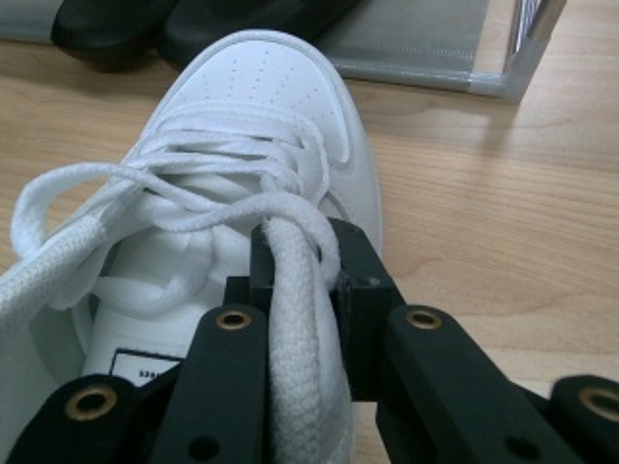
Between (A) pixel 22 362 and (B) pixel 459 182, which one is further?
(B) pixel 459 182

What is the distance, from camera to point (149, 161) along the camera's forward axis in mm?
118

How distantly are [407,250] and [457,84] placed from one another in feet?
0.351

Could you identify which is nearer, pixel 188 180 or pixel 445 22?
pixel 188 180

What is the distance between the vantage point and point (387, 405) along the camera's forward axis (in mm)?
77

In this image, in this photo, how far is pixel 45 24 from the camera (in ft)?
1.057

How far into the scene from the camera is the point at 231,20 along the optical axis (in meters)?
0.234

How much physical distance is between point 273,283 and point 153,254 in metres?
0.063

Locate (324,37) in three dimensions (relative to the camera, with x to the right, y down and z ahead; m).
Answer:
(0.009, -0.125, 0.271)

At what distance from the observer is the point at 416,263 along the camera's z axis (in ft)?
0.613

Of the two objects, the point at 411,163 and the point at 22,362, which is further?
the point at 411,163

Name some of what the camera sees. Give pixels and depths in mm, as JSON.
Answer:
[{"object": "white sneaker", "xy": [248, 145], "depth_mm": 125}]

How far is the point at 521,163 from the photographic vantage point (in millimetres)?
211

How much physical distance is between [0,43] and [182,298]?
1.104 ft

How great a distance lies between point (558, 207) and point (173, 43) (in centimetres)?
21.1

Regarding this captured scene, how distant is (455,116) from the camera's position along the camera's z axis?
0.232 m

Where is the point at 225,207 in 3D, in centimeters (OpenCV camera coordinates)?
(-2.2, -0.6, 10.6)

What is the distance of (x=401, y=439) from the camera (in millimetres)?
72
